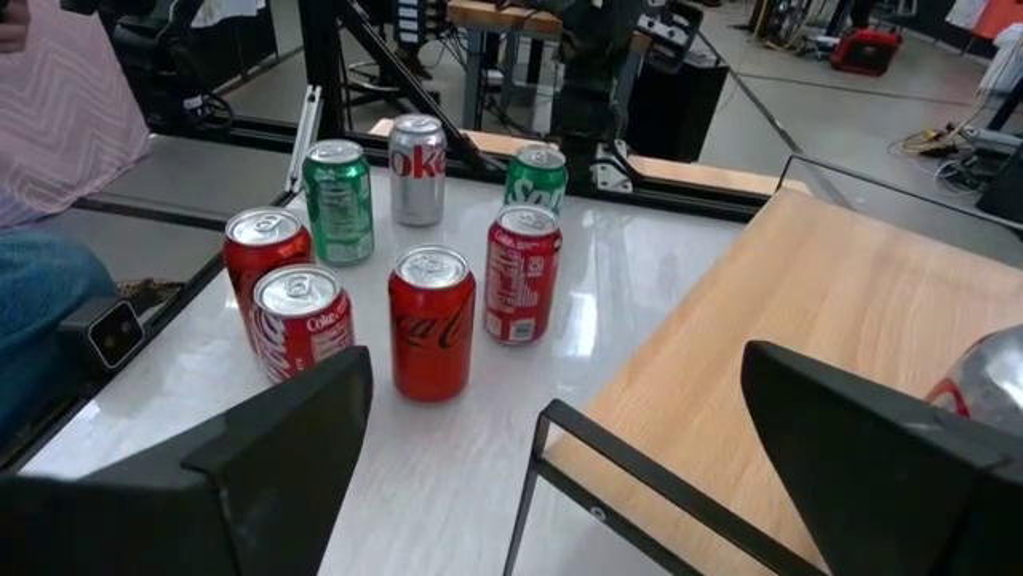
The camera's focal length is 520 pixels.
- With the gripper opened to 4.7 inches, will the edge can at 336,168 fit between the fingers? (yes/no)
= Yes
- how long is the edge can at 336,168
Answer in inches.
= 4.9
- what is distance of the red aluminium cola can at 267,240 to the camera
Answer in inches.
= 14.9
